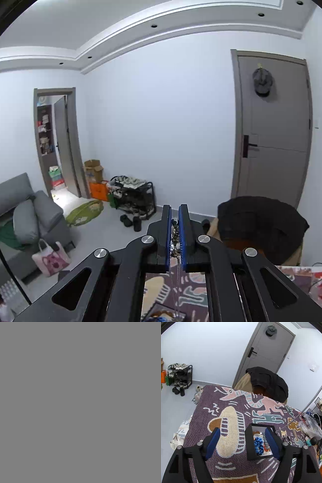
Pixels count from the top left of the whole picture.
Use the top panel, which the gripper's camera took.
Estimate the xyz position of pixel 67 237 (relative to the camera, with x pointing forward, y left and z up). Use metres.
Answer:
(1.314, 1.076, -0.822)

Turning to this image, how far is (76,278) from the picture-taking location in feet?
0.16

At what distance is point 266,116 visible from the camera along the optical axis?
1203 millimetres

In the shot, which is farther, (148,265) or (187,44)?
(187,44)

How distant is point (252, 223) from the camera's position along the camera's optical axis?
558 millimetres

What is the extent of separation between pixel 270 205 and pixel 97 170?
2449 millimetres

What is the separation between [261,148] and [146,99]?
1433 mm

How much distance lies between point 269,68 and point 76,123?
9.443 ft

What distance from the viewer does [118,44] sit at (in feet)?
5.29

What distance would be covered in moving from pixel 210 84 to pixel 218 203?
4.464 feet

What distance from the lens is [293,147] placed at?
3.689 ft

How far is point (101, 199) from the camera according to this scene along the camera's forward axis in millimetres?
2542

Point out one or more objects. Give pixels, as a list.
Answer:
- grey sofa (22,218)

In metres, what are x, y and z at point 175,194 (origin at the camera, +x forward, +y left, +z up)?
(1.950, -0.183, -0.439)

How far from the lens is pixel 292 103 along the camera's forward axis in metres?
1.02

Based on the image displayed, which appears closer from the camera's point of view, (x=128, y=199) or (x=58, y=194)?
(x=128, y=199)

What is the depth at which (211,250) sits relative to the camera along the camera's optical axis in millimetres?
66

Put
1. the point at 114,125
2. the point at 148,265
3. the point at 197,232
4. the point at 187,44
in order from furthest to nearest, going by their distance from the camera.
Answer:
the point at 114,125
the point at 187,44
the point at 197,232
the point at 148,265
